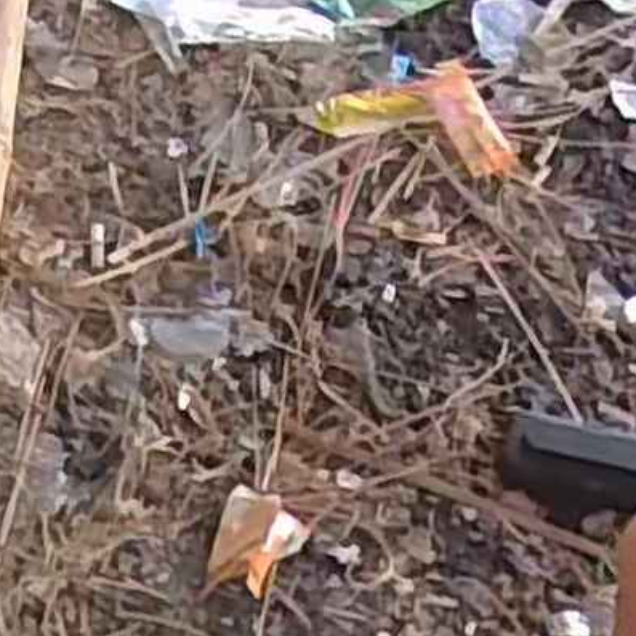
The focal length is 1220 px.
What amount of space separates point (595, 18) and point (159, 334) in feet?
1.562

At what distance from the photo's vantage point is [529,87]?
95.8 centimetres

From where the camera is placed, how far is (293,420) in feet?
2.658

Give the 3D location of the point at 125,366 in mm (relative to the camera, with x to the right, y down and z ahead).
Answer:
(-129, 32, 814)

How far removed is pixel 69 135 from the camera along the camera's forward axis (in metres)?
0.952

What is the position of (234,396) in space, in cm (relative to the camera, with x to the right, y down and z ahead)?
(-5.6, 5.2, 81.8)

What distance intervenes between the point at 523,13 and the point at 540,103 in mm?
107

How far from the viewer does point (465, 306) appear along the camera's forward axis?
0.858 m

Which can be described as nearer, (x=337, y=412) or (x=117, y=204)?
(x=337, y=412)

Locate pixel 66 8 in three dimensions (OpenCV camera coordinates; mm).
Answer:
(-221, -271, 1038)

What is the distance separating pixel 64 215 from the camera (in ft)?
2.922

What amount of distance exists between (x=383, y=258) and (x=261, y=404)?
14.5cm

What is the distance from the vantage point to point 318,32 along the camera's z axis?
1.022 metres

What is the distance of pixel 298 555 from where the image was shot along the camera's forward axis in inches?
29.43

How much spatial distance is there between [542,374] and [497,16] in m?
0.335

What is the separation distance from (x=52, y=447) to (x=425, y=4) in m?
0.515

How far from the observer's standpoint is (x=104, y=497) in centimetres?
75.6

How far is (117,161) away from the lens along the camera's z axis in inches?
36.69

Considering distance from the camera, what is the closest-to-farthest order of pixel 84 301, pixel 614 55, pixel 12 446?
pixel 12 446, pixel 84 301, pixel 614 55

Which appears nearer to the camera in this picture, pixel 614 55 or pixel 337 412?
pixel 337 412

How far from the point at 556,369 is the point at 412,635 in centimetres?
21.6

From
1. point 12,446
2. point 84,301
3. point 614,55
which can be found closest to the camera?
point 12,446
